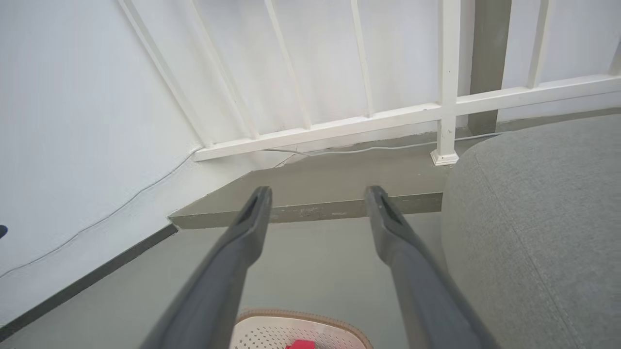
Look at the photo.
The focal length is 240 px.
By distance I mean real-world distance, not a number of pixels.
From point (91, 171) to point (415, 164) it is 102.7 cm.
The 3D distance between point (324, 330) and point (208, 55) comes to 87.0 cm.
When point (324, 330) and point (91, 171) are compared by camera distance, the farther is point (91, 171).
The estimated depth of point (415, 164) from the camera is 73.6 cm.
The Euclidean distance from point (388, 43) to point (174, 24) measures 69.0 cm.
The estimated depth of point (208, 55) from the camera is 80.0 cm.
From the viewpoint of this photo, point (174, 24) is 72.2 cm away.
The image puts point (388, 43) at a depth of 77.6 cm.
